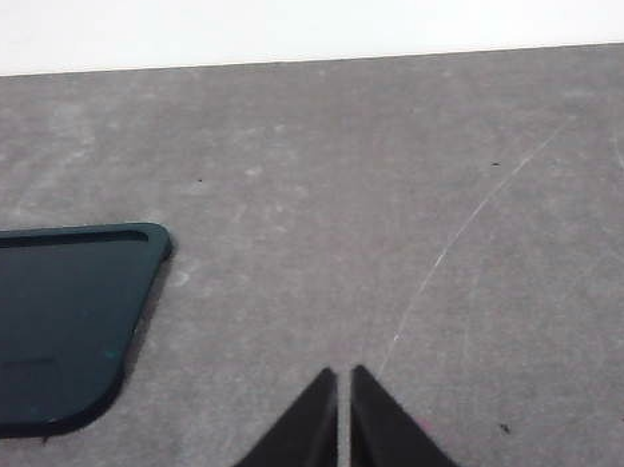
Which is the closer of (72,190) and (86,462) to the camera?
(86,462)

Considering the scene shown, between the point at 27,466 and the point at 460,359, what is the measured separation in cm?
19.4

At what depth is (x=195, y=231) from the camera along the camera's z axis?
0.400 meters

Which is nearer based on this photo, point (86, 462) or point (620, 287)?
point (86, 462)

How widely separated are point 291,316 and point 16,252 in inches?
7.43

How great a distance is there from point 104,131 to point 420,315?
1.205 ft

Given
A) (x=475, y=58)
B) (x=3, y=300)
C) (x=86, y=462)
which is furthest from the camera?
(x=475, y=58)

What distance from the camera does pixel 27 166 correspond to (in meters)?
0.499

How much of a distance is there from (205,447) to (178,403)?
2.9 centimetres

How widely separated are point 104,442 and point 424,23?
0.561 m

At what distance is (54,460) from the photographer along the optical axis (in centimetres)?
25.4

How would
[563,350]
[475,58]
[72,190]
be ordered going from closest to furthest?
[563,350]
[72,190]
[475,58]

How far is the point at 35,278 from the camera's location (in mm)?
363

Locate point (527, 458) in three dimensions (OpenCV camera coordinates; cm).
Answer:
(8.6, 9.0, 23.7)

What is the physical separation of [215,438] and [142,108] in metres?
0.416

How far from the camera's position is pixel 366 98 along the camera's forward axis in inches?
23.12

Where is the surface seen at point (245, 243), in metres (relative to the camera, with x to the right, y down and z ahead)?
(-0.042, 0.006, 0.384)

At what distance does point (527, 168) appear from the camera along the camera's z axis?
17.51 inches

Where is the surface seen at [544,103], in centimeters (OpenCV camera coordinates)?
(21.5, -12.1, 55.1)

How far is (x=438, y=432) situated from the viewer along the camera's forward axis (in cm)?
25.0

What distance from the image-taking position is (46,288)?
0.352 meters

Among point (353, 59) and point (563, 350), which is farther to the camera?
point (353, 59)

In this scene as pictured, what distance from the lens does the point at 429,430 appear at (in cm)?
25.2
